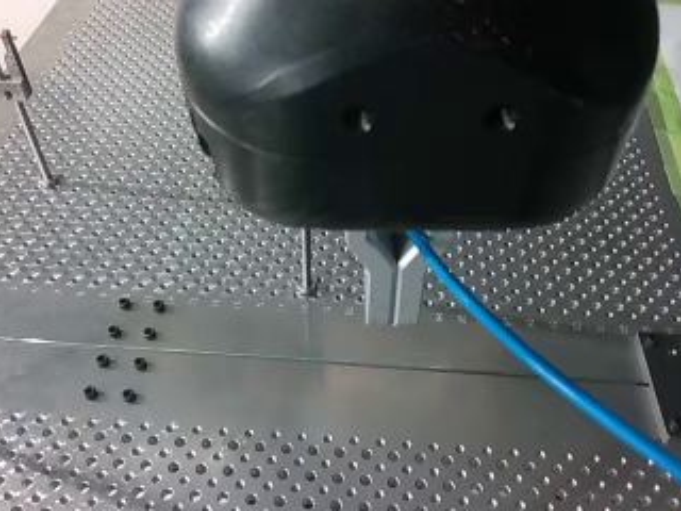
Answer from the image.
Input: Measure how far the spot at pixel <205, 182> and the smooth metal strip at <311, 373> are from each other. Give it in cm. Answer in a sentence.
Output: The smooth metal strip at <311, 373> lies at a distance from the spot at pixel <205, 182> of about 26.5 centimetres.
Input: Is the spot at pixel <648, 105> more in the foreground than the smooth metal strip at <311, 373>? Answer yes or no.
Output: no
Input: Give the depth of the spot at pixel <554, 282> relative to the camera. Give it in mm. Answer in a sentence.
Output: The distance between the lens and the spot at pixel <554, 282> is 601 millimetres.
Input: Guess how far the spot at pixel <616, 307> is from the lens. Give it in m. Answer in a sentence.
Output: Measured from the camera, the spot at pixel <616, 307> is 0.582 metres away.
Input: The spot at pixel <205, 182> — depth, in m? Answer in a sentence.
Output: Looking through the camera, the spot at pixel <205, 182> is about 0.688 metres away.
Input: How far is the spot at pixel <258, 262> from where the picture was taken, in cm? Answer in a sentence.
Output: The distance from the camera to the spot at pixel <258, 262> is 61.1 centimetres.
